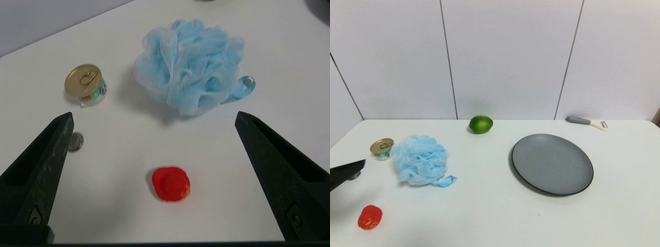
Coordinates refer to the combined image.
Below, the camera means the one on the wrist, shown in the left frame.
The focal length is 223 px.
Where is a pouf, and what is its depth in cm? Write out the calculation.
Position in the image: (189, 65)
Opposite edges: (140, 85), (244, 47)
Size in the image = sqrt((244 - 140)**2 + (85 - 47)**2) = 111 px
Real size ~ 13.3 cm
Depth = focal length * real size / size in the image = 223 * 13.3 / 111 = 26.7 cm
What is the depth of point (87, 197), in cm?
32.1
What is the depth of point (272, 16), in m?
0.38
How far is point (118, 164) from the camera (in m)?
0.33
